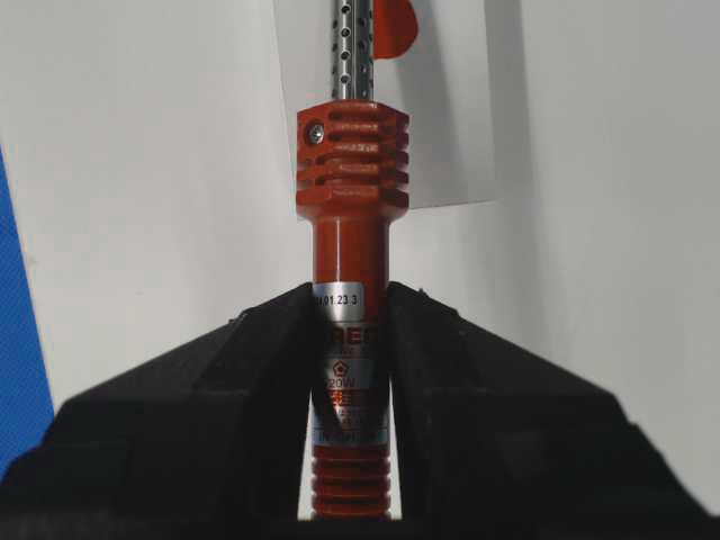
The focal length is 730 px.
| lens-to-spot at (362, 286) distance | 149 millimetres. |
| farther of the pen-like soldering iron at (351, 191) and the spot at (248, 226) | The spot at (248, 226). |
| larger camera distance the spot at (347, 495) or the spot at (440, 457) | The spot at (347, 495). |
| the spot at (534, 438) z distance from camera | 75 millimetres. |
| the spot at (32, 468) distance from viewpoint | 70 millimetres. |
| Euclidean the spot at (362, 286)–the spot at (114, 408) | 76 millimetres. |
